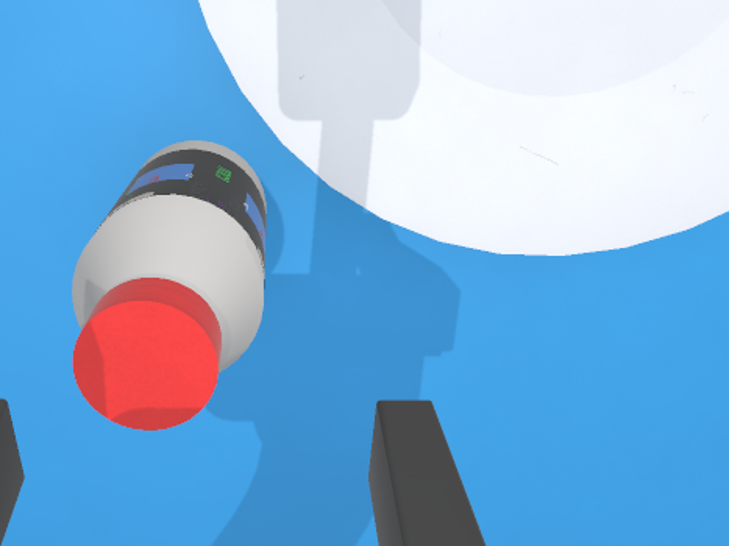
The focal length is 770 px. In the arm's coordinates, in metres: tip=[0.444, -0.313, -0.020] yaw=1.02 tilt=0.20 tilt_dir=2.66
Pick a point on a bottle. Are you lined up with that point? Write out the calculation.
Bottle: at (170, 286)
Spot straight below the gripper: (219, 293)
Offset right in the picture: about -0.009 m
Offset up in the picture: about 0.006 m
Picture right, in the arm's axes = (cos(yaw), sin(yaw)) = (cos(1.02), sin(1.02)) = (0.523, 0.852)
Picture up, in the arm's axes = (-sin(yaw), cos(yaw)) = (-0.852, 0.523)
Move = offset right * picture right + offset up * picture up = -0.009 * (0.523, 0.852) + 0.006 * (-0.852, 0.523) = (-0.010, -0.005) m
New position = tip + move = (0.444, -0.313) + (-0.010, -0.005) = (0.434, -0.318) m
Length of the move = sqrt((-0.010)^2 + (-0.005)^2) = 0.011 m
Lined up (within 0.02 m)? 0.011 < 0.02, so yes
